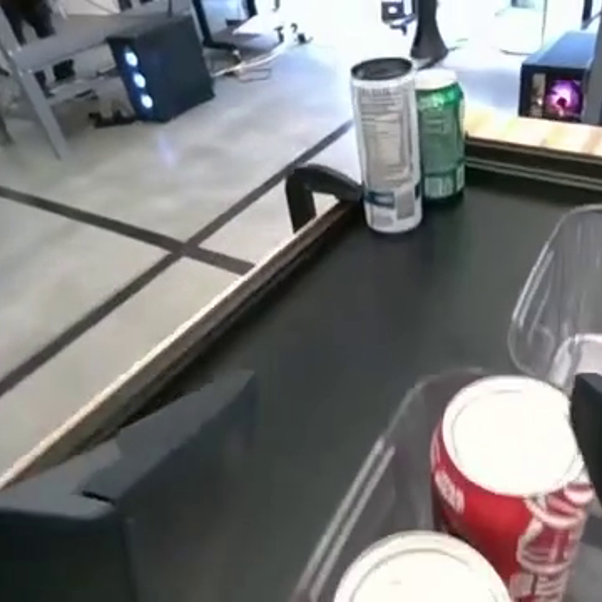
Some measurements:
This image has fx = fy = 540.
Query: To slide the silver can @ x=382, y=76 away from the red can @ x=512, y=487, which way should I push it, left or right, from the camera's view?
Result: left
Query: Hooking the red can @ x=512, y=487 and towing it rightward across the picture would take it which way, away from the centre or toward the centre?
Result: away from the centre
Query: If a level laser beam moves upward across the image from its bottom, which of the silver can @ x=382, y=76 or the red can @ x=512, y=487 does it cross first?
Result: the red can
Query: Trimming the image upward from its lower edge, which of the silver can @ x=382, y=76 or the red can @ x=512, y=487 is the last to be trimmed off?
Result: the silver can
